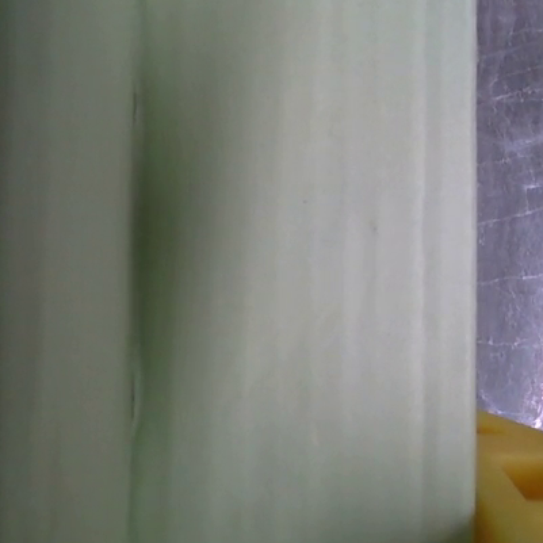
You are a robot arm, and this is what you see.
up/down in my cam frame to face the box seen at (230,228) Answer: up
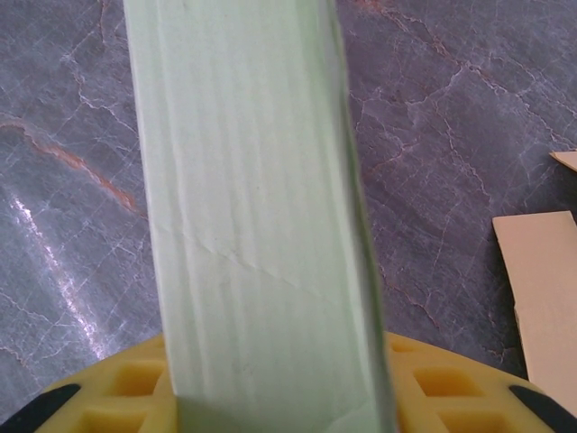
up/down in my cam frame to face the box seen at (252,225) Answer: up
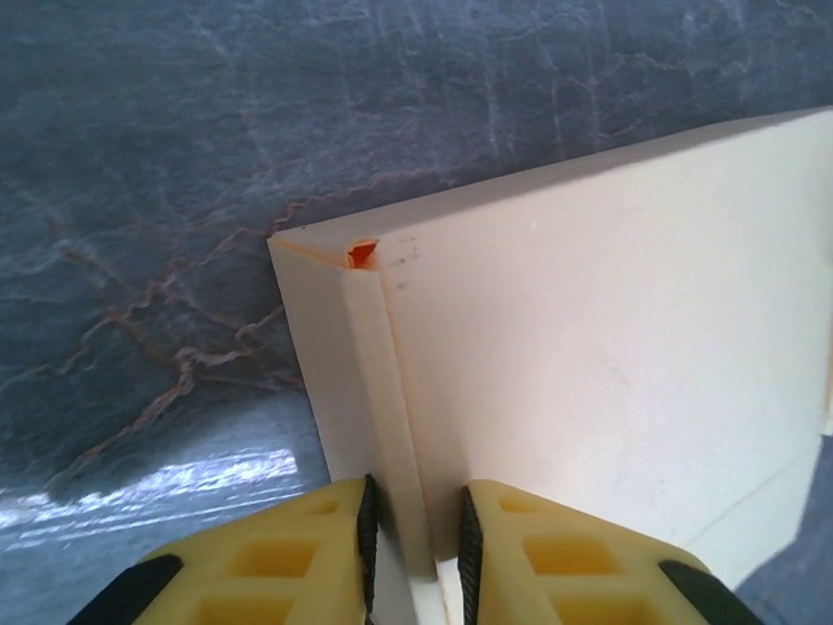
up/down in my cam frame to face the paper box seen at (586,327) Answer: up
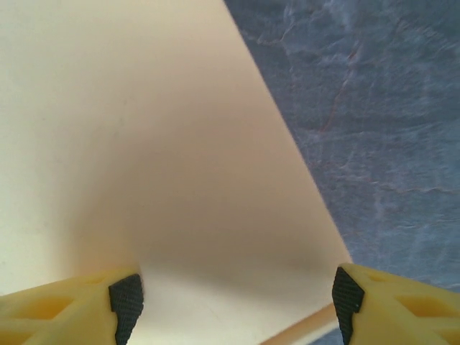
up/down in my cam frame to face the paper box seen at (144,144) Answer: up
